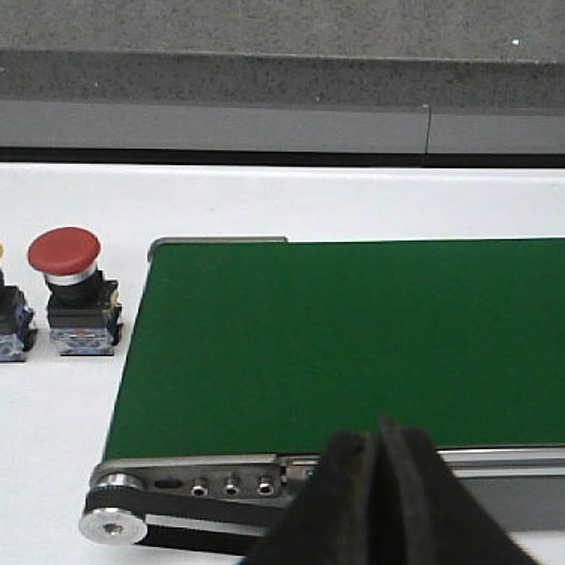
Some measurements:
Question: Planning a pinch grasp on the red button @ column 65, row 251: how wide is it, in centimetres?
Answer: 3.7

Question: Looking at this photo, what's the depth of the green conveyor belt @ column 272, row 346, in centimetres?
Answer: 37.3

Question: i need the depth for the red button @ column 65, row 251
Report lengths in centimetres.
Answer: 41.4

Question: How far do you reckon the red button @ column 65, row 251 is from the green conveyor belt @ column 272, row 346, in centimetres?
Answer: 13.7

